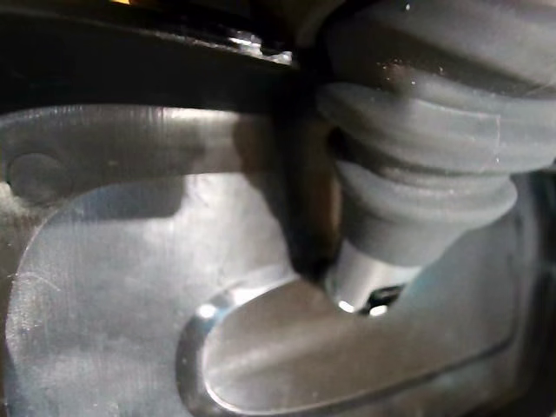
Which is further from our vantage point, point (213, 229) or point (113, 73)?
point (213, 229)

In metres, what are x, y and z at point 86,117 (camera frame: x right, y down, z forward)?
(-0.054, -0.027, 0.069)

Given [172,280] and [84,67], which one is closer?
[84,67]

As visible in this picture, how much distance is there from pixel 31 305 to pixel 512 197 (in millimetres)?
137

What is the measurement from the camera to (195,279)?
3.60 inches

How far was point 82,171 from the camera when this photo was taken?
7.3 cm

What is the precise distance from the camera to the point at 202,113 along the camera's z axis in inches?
3.11

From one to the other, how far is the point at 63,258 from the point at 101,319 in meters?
0.022

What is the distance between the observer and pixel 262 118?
3.35 inches

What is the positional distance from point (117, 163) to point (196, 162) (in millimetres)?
22

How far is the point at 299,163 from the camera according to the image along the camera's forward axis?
0.092m

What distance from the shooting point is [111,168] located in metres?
0.075

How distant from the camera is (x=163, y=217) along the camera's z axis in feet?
0.278

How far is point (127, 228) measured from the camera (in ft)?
0.266

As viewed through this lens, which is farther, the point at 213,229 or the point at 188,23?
the point at 213,229

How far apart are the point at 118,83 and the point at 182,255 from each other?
53 mm

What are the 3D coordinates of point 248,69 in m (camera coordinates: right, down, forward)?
(-0.010, -0.040, 0.070)

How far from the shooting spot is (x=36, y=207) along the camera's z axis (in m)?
0.071

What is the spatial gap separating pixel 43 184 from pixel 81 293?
3.3 cm

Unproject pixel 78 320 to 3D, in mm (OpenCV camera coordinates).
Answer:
(-64, 31, 79)
